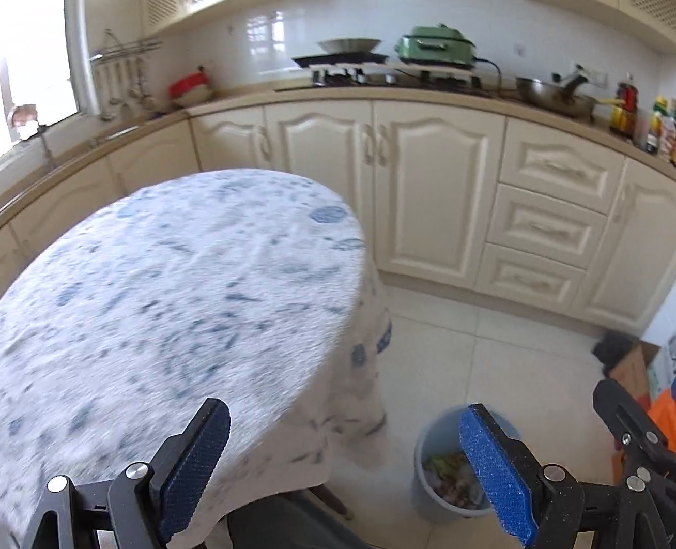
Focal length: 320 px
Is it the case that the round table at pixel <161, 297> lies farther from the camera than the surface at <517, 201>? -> no
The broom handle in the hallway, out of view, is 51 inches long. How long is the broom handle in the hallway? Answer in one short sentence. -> The broom handle is 51 inches long.
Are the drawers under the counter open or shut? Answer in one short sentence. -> The drawers are shut.
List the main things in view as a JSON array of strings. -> ["table with a patterned tablecloth", "trash bin", "kitchen cabinets", "drawers", "stove", "green lidded cooker", "pans", "bottles", "hanging utensils", "window", "gripper fingers"]
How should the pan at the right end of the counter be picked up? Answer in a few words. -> By its handle
